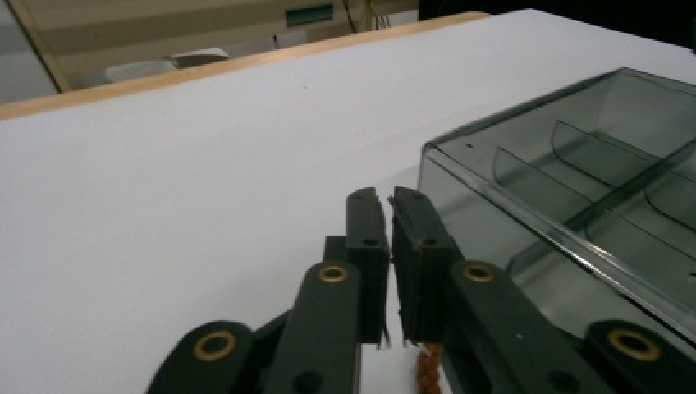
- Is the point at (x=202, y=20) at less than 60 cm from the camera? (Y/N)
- N.
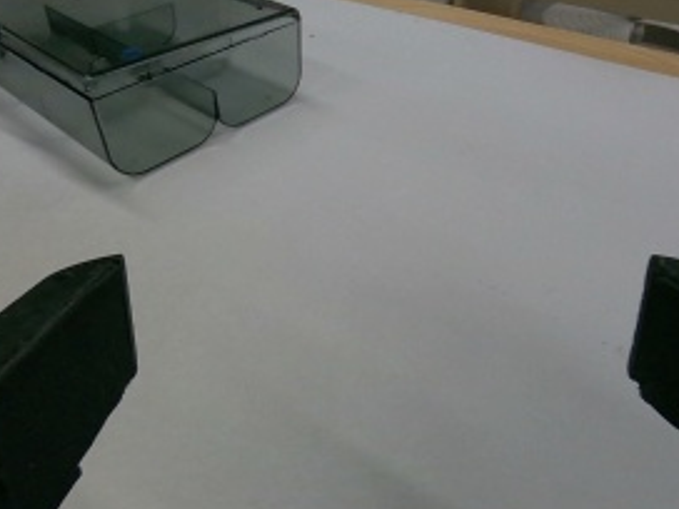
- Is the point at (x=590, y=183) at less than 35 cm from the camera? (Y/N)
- Y.
